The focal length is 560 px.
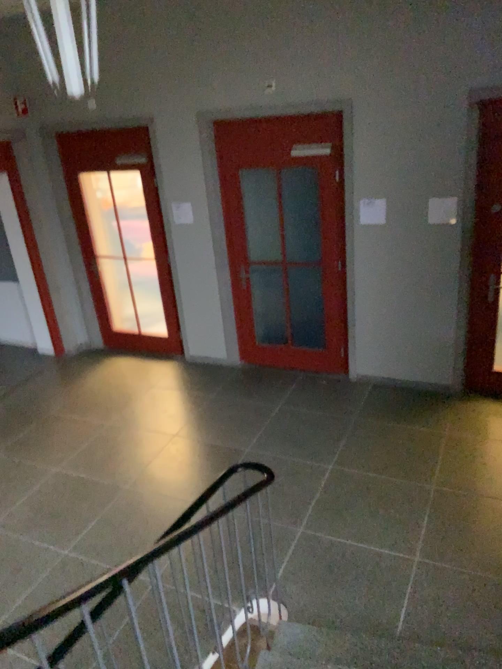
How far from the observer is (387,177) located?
14.6ft

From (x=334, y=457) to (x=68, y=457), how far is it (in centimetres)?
215

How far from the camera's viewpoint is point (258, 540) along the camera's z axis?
3.10 m

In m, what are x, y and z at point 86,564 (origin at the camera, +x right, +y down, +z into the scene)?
(-1.02, 1.48, 3.49)

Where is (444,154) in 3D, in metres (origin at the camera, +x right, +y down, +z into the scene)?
(1.47, -1.31, 4.23)

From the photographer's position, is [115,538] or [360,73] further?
[360,73]

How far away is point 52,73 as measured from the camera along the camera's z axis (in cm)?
277

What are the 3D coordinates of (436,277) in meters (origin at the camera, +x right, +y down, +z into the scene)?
(1.54, -0.41, 4.62)

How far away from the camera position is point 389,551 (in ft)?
11.1

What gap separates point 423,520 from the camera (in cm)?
358

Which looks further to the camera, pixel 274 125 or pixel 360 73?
pixel 274 125

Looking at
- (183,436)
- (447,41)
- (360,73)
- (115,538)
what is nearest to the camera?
(115,538)

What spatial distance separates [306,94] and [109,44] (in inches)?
70.9

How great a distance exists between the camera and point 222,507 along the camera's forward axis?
219 cm

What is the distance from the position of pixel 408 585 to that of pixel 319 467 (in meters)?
1.14

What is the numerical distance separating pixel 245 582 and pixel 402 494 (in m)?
1.37

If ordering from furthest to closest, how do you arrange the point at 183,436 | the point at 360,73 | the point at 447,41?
the point at 183,436
the point at 360,73
the point at 447,41

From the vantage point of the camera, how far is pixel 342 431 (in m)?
4.54

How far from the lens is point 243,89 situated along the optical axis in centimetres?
466

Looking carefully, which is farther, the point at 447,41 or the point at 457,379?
the point at 457,379

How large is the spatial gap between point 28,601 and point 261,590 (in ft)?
4.56

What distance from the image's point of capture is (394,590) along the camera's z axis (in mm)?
3111

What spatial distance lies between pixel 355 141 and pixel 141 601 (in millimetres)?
3565
